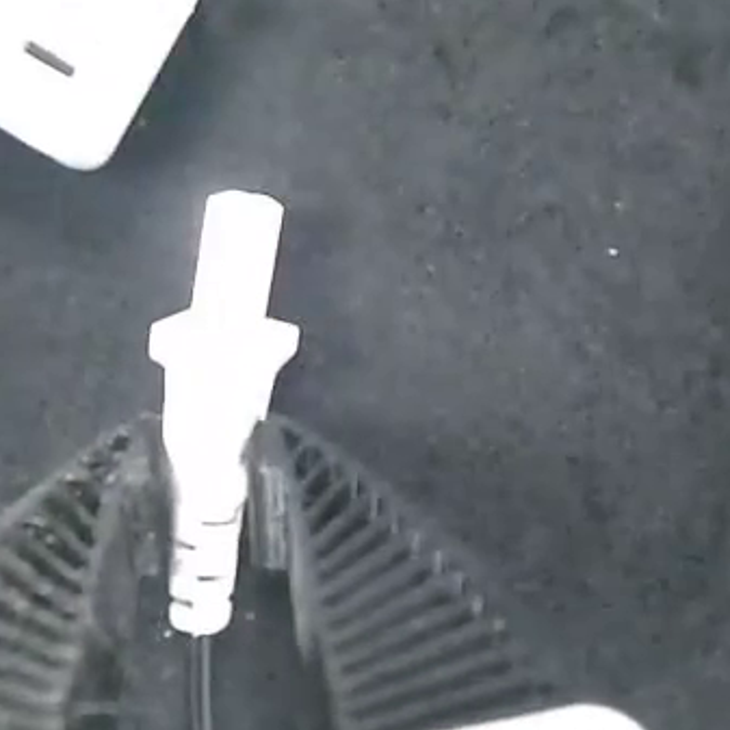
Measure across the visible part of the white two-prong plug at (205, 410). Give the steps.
Real size ~ 4.4 cm
Edges: (171, 547), (260, 194)
Size in pixels = sqrt((260 - 171)**2 + (547 - 194)**2) = 364 px
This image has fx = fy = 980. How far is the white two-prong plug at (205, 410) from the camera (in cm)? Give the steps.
Distance from the camera = focal length * real size / size in pixels = 980 * 4.4 / 364 = 11.8 cm
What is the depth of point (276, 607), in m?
0.126
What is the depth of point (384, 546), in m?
0.102
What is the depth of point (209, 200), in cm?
11.6
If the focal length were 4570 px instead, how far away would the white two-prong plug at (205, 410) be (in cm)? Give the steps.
Distance from the camera = focal length * real size / size in pixels = 4570 * 4.4 / 364 = 55.2 cm
